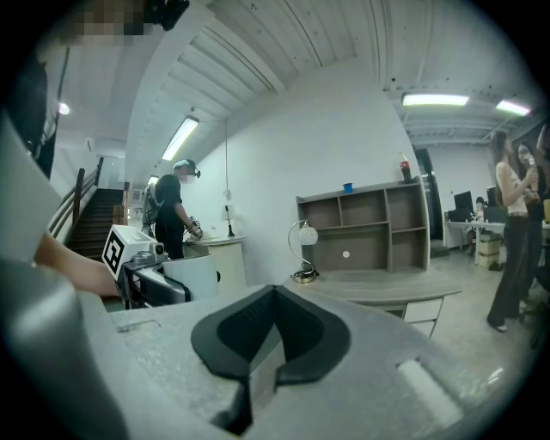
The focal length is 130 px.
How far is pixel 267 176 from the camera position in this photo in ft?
4.341

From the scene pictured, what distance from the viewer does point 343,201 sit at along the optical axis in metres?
0.933

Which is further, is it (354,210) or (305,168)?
(305,168)

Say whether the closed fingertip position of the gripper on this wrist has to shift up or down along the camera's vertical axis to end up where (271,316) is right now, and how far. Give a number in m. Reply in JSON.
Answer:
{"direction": "down", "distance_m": 0.030}

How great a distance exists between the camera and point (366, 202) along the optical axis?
84.1 cm

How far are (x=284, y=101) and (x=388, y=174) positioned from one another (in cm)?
134.5

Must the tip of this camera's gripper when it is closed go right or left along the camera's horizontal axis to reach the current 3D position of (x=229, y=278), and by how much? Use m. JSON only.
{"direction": "left", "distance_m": 0.383}

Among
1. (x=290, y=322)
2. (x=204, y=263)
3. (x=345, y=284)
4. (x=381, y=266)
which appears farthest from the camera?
(x=381, y=266)

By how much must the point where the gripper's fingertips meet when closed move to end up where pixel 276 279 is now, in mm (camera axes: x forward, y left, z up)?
(1159, -11, -564)

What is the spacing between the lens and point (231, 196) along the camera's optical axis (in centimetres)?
162.6

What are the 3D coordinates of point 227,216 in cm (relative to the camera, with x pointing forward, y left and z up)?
(138.0, 53.7, 3.3)

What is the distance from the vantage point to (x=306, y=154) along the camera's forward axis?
109.5 cm

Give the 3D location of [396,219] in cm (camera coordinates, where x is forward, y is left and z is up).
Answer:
(71.9, -85.1, 0.3)

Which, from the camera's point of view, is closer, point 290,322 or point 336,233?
point 290,322

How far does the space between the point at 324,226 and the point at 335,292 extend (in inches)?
21.10

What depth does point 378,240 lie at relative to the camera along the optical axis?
0.791 metres

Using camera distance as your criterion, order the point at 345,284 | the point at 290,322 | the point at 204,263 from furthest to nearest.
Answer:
the point at 345,284
the point at 204,263
the point at 290,322

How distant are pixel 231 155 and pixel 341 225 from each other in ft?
5.406

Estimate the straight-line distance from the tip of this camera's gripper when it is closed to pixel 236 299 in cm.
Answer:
3.5

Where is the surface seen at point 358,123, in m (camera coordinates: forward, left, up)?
(0.831, -0.698, 0.816)

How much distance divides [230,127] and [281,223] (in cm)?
170.1

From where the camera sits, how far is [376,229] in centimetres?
79.9

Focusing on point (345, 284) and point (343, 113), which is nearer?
point (345, 284)

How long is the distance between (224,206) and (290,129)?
1095mm

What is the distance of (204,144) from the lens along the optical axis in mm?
2099

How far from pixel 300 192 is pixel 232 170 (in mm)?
1031

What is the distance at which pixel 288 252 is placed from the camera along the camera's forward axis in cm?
119.7
